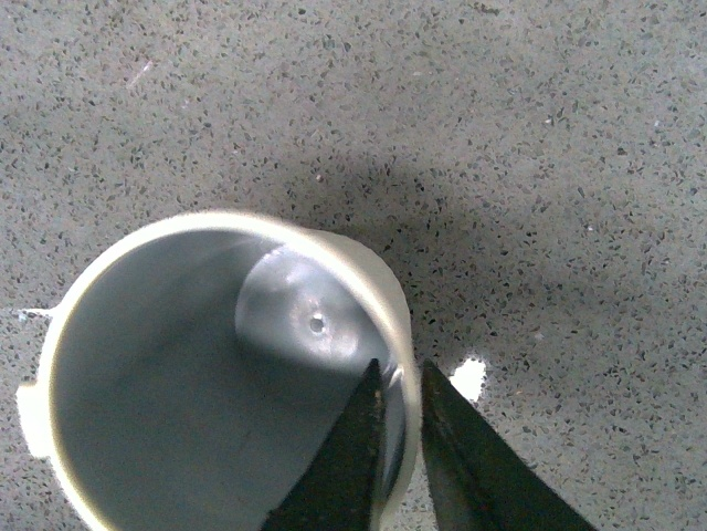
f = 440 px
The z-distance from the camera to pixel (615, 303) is 6.8 inches.
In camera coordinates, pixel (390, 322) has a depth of 3.3 inches.
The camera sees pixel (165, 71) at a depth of 7.4 inches.
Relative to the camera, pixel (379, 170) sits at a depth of 7.1 inches.
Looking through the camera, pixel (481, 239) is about 6.9 inches away.
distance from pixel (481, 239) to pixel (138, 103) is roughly 6.2 inches
